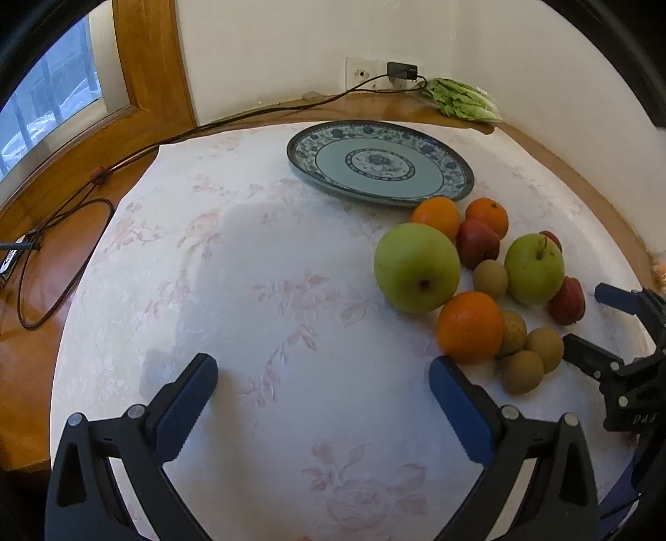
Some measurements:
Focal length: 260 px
Which of these is closer to the viewer: the point at (317, 313) or the charger located at (401, 70)? The point at (317, 313).
What distance separates the white floral tablecloth located at (258, 291) from the camera? Measure in cm. That's 13.9 cm.
If I'm looking through this camera, how far away is the blue patterned plate located at (378, 162)? Measure in cm. I'd estimate 22.0 cm.
How far does the point at (423, 250) lie from the point of view of this shot? Measure in cm. Depth: 10.3 cm.
Give the depth of the point at (290, 385) relative to the camera. Measure in cm. It's about 10.9 cm away.
